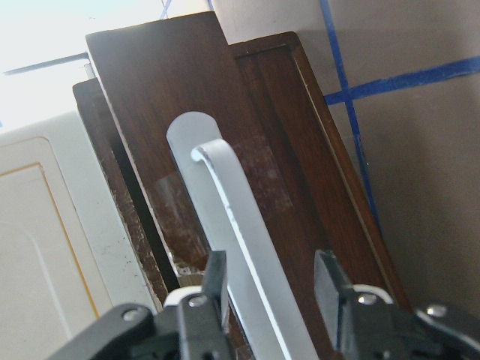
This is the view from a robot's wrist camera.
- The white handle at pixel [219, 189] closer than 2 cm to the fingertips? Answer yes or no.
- no
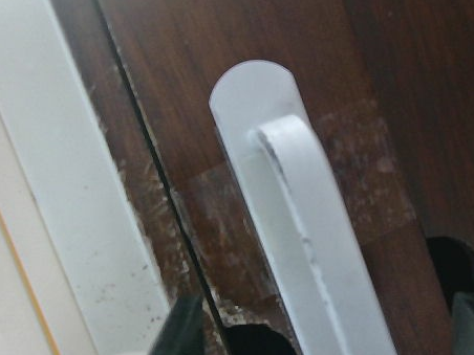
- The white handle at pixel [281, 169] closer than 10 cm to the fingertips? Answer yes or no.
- yes
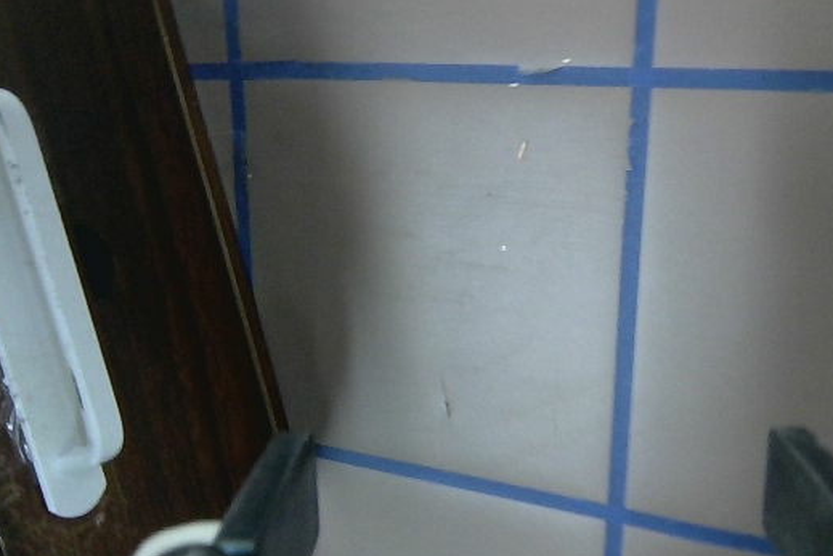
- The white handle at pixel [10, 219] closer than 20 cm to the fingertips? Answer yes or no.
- no
